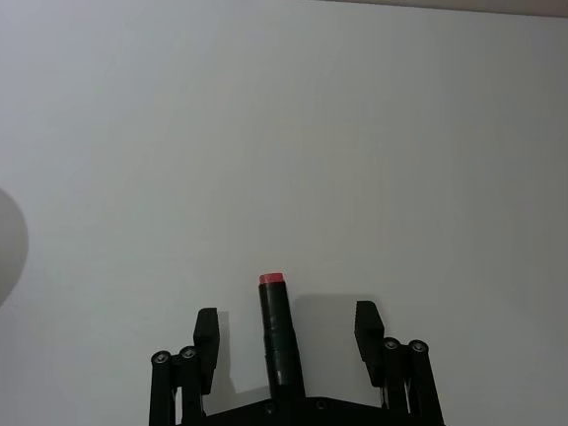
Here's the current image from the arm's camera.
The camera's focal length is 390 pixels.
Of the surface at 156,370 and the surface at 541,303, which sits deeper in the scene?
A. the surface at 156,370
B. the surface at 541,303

B

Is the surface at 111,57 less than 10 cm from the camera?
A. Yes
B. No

B

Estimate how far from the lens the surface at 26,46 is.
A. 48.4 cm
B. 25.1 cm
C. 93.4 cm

B

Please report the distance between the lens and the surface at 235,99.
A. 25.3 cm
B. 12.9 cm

A

